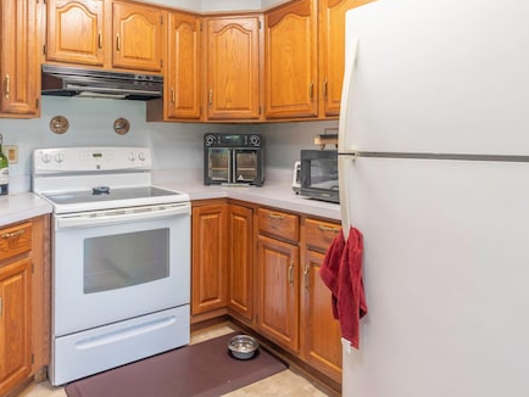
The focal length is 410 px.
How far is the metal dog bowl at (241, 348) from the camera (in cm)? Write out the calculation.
Edges: (227, 347), (258, 347)
Actual size ≈ 17.9 cm
Size in the image = 258 − 227 = 31 px
Depth = focal length × actual size ÷ size in the image = 410 × 17.9 ÷ 31 = 236.7 cm
